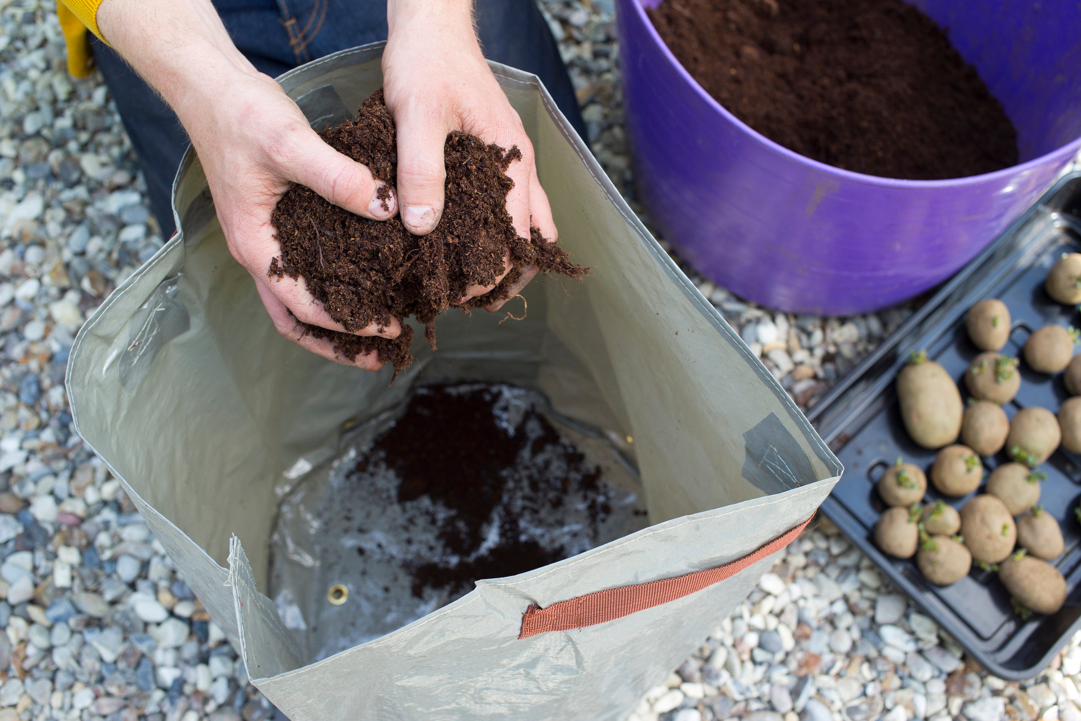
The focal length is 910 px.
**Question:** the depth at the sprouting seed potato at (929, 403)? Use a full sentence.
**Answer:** The camera is separated from the sprouting seed potato at (929, 403) by 68.2 centimetres.

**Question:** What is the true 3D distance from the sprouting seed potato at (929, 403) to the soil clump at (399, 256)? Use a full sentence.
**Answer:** Between the sprouting seed potato at (929, 403) and the soil clump at (399, 256), the distance is 43.7 centimetres.

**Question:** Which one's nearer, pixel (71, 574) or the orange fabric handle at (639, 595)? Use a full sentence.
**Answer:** From the camera's viewpoint, the closer of pixel (71, 574) and the orange fabric handle at (639, 595) is the orange fabric handle at (639, 595).

